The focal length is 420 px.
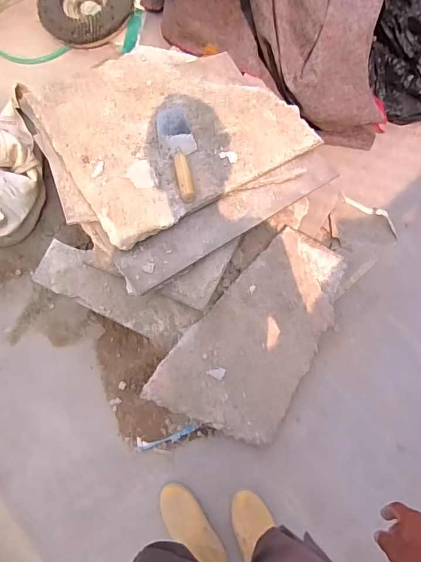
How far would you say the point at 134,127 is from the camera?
3.621ft

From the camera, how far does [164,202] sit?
0.96m

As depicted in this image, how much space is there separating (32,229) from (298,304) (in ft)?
2.96

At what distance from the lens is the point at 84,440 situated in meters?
1.23

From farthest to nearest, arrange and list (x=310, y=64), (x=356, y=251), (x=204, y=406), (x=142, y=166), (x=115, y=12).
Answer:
1. (x=115, y=12)
2. (x=356, y=251)
3. (x=310, y=64)
4. (x=204, y=406)
5. (x=142, y=166)

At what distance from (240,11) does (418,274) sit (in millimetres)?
984

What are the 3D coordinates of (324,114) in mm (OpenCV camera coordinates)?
(358, -522, 1328)

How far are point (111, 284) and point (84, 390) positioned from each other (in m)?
0.38

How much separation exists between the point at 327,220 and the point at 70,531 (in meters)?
1.19

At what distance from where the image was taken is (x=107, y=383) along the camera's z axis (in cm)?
125.7

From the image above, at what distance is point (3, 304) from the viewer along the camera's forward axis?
1.34m

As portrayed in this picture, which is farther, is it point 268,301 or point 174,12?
point 174,12

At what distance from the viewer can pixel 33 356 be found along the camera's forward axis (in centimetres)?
130.1

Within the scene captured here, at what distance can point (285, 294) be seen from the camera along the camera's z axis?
1148 millimetres

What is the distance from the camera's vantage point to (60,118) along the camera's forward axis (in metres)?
1.12

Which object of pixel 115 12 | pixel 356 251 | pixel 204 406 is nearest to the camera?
pixel 204 406

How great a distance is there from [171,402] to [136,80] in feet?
2.93

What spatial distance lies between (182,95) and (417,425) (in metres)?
1.15

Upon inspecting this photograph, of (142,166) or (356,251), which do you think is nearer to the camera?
(142,166)

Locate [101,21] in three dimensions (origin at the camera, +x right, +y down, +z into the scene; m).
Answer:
(-0.421, -1.004, 1.635)

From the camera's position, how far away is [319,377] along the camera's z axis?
123.8cm

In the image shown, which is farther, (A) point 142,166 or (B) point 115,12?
(B) point 115,12

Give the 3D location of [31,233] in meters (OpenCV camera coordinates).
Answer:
(-0.597, -0.160, 1.414)
